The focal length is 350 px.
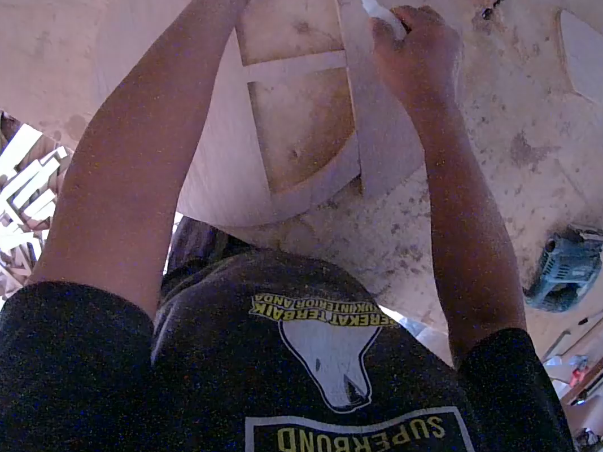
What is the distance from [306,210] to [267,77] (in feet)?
0.634

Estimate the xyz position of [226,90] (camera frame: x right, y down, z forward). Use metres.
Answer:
(-0.094, -0.172, 0.411)

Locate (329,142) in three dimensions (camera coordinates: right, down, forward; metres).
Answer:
(0.039, -0.112, 0.461)

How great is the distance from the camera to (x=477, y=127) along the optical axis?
1.512 ft

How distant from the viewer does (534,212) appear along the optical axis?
0.541 meters

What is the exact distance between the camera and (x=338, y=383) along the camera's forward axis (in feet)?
0.720

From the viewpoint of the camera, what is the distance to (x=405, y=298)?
599 mm

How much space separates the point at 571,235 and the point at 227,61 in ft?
2.205

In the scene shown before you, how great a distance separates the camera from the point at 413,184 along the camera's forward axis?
0.496m

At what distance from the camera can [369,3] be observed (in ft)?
1.093

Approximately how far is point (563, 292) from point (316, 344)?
0.639 metres

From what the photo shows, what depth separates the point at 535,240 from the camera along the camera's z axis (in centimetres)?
56.6

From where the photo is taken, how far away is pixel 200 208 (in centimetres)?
47.7

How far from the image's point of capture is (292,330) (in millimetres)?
251

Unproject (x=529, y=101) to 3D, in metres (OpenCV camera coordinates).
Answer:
(0.372, -0.193, 0.445)
